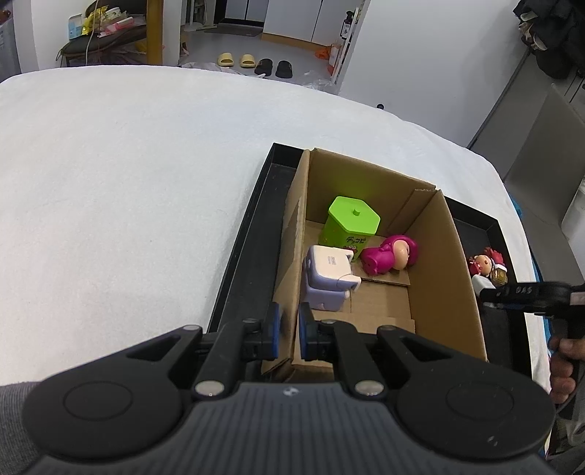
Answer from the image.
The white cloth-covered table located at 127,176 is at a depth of 31.2 centimeters.
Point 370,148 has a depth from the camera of 45.5 centimeters.
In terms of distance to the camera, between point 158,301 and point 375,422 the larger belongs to point 158,301.
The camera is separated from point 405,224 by 30.3 centimeters.
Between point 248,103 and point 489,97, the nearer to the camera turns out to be point 248,103.
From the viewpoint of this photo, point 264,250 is 28.8 centimeters away.
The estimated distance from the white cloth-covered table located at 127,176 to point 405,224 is 35.9 centimeters.
